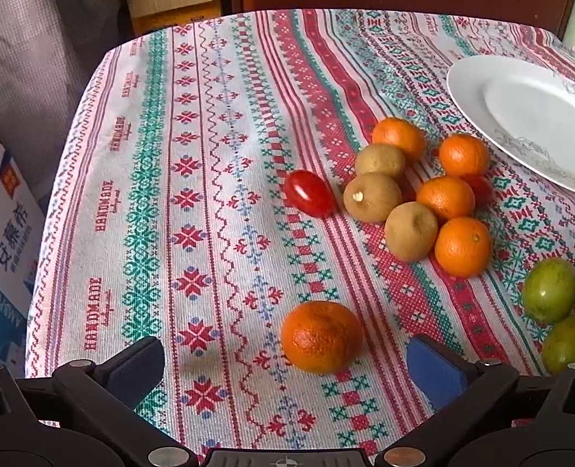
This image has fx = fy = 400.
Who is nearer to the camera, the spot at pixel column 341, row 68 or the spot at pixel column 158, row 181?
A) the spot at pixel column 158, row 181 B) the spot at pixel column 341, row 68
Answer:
A)
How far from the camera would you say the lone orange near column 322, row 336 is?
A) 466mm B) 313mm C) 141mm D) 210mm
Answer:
C)
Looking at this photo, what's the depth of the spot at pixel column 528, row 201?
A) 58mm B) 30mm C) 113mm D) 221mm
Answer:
D)
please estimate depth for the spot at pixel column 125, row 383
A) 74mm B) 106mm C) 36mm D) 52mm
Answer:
B)
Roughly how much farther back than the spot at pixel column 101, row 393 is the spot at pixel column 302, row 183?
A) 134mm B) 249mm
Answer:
A)
